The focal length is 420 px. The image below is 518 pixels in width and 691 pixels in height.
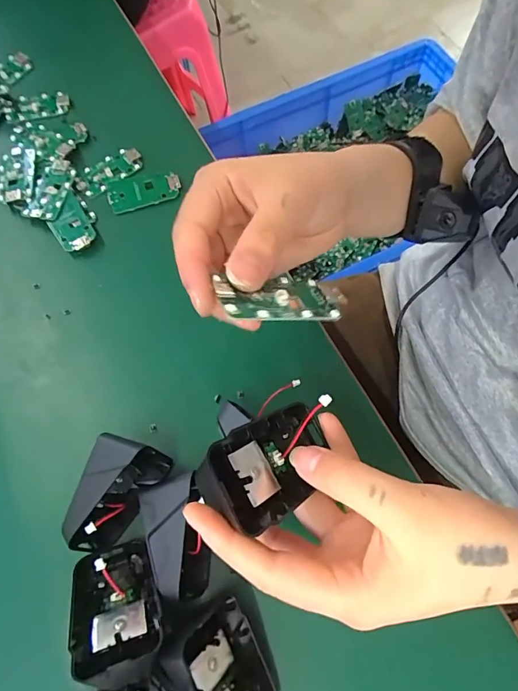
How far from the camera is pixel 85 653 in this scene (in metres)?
0.219

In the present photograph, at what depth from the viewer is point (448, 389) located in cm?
34.8

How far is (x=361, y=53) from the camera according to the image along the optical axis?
71.05 inches

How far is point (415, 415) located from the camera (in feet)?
1.217

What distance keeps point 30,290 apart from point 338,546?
0.301m

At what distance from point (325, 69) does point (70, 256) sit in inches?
67.83

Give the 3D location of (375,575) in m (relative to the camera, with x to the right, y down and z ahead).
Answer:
(0.049, 0.096, 0.174)

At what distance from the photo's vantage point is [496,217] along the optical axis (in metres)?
0.259

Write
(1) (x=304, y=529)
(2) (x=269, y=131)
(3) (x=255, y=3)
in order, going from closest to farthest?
(1) (x=304, y=529) < (2) (x=269, y=131) < (3) (x=255, y=3)

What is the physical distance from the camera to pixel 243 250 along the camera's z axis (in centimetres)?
18.2

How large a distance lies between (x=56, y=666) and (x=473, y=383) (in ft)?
1.140

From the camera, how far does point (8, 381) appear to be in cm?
31.5

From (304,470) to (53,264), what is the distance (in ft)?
0.911

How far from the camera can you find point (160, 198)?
1.236 ft

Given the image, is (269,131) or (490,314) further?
(269,131)

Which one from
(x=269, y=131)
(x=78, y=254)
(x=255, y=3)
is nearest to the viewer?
(x=78, y=254)

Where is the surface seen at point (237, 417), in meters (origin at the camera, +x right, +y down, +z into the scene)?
(-0.013, 0.045, 0.260)

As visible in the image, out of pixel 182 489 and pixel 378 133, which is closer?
pixel 182 489

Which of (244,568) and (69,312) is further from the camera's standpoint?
(69,312)

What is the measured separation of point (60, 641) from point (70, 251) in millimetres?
279

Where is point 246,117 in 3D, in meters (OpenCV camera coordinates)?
(-0.023, -0.416, 0.765)

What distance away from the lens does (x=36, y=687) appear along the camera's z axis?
0.821 ft

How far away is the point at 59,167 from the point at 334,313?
1.073ft
